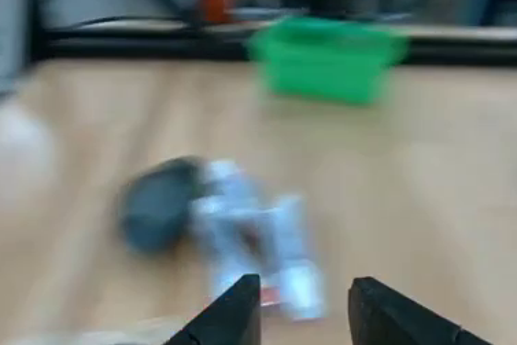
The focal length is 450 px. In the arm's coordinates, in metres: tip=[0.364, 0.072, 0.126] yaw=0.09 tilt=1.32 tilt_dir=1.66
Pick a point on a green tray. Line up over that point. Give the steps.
Green tray: at (327, 57)
Where the gripper would land: below the image
Gap right in the image ≈ 0.060 m
Gap up in the image ≈ 0.395 m
Image right, in the arm's axes = (cos(yaw), sin(yaw)) = (cos(0.09), sin(0.09)) = (0.996, 0.090)
Image up, in the arm's axes = (-sin(yaw), cos(yaw)) = (-0.090, 0.996)
Move = gap right × image right + gap up × image up = 0.060 × (0.996, 0.090) + 0.395 × (-0.090, 0.996) = (0.024, 0.399) m
New position = tip + move = (0.364, 0.072) + (0.024, 0.399) = (0.388, 0.471) m
Distance to move = √(0.024² + 0.399²) = 0.400 m
Lined up before moving (within 0.02 m)? 0.400 ≥ 0.02, so no
